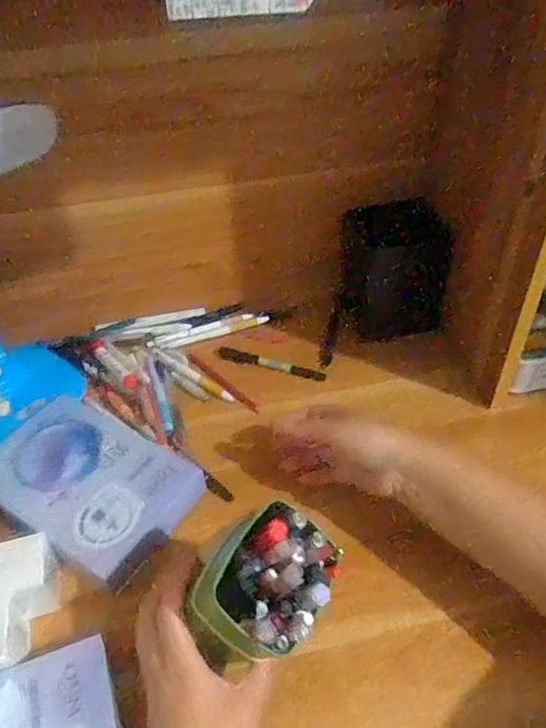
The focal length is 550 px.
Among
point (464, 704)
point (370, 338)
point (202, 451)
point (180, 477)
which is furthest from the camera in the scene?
point (370, 338)

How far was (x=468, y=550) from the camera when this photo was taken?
43.2cm

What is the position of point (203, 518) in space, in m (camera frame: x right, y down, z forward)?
(-0.067, 0.149, 0.531)

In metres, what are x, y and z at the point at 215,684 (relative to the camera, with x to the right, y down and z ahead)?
(-0.038, 0.212, 0.365)

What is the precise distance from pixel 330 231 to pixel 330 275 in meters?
0.053

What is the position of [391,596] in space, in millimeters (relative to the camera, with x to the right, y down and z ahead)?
(101, 200, 474)

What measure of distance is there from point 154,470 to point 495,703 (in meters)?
0.339

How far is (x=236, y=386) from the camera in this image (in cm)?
65.8

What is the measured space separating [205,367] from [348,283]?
201mm

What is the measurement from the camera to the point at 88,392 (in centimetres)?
65.0

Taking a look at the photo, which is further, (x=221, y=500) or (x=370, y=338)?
(x=370, y=338)

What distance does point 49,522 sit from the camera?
49.8cm

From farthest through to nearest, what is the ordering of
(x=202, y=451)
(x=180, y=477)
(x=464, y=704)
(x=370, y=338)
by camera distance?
(x=370, y=338) → (x=202, y=451) → (x=180, y=477) → (x=464, y=704)

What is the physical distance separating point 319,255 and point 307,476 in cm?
28.1

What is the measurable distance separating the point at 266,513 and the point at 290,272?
0.390 m

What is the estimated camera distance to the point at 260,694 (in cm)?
37.3

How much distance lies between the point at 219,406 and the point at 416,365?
9.14 inches

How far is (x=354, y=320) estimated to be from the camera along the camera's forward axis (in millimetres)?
671

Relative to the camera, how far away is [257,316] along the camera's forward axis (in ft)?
2.361

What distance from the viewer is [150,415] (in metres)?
0.605

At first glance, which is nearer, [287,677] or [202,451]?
[287,677]

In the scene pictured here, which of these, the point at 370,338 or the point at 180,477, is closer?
the point at 180,477

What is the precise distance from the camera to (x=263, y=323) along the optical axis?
2.355ft
